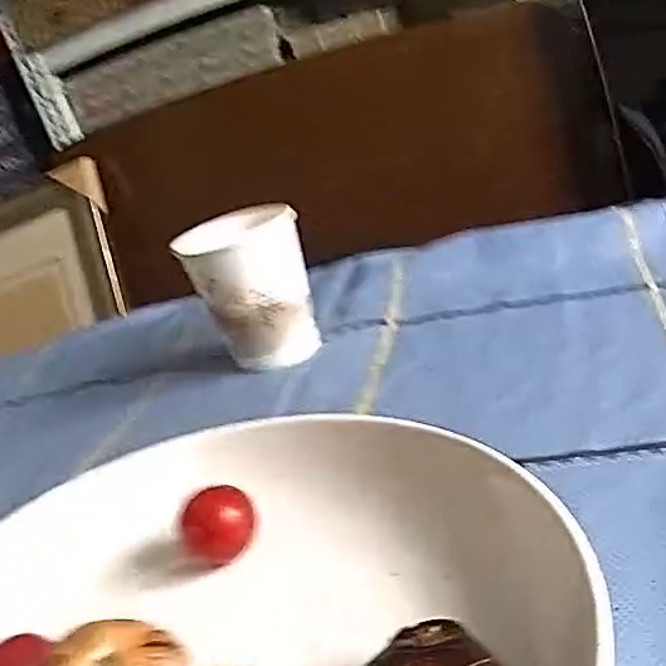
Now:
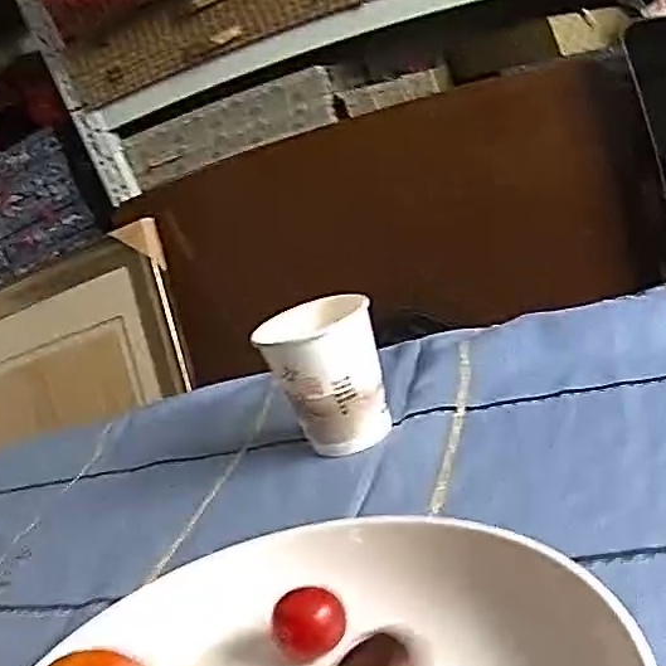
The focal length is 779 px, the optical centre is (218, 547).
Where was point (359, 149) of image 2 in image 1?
[304, 90]
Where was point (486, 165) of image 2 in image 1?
[433, 106]
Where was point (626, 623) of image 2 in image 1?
[564, 520]
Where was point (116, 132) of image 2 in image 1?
[58, 75]
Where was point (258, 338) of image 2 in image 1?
[180, 248]
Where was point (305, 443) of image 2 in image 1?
[228, 359]
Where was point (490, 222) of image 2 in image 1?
[436, 163]
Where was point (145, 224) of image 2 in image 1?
[85, 166]
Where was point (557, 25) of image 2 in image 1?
out of view
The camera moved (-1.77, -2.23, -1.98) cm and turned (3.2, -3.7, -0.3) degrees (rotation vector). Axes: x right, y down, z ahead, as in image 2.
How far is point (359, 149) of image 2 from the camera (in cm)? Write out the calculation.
Same point in image 1: (304, 90)
Lens distortion: too large to triangulate
Depth by eye ≈ 110.5 cm
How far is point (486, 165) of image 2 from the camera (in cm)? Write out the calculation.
Same point in image 1: (433, 106)
Lens distortion: too large to triangulate
Depth by eye ≈ 103.6 cm
